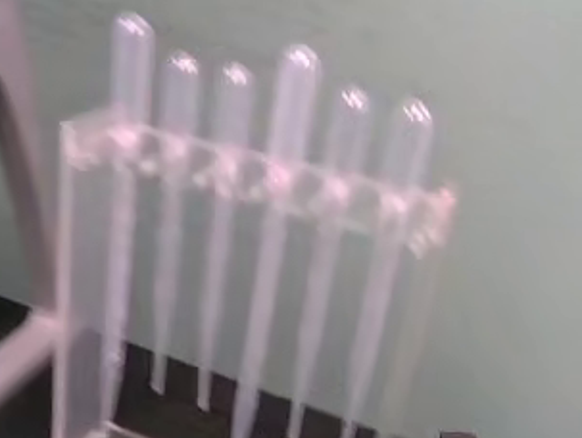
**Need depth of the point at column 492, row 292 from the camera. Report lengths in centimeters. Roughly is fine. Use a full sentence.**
The camera sees the point at column 492, row 292 at a depth of 71 cm.

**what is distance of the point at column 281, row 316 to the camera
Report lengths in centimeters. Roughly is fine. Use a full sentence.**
As far as I can tell, the point at column 281, row 316 is 79 cm from the camera.

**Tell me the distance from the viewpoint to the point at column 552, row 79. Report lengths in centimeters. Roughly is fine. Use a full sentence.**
The point at column 552, row 79 appears at a camera distance of 62 cm.

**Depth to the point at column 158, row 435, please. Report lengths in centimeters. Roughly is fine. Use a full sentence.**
The point at column 158, row 435 appears at a camera distance of 40 cm.

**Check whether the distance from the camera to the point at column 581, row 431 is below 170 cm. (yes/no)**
yes

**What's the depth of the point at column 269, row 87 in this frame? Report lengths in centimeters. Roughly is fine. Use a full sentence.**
The depth at the point at column 269, row 87 is 70 cm.

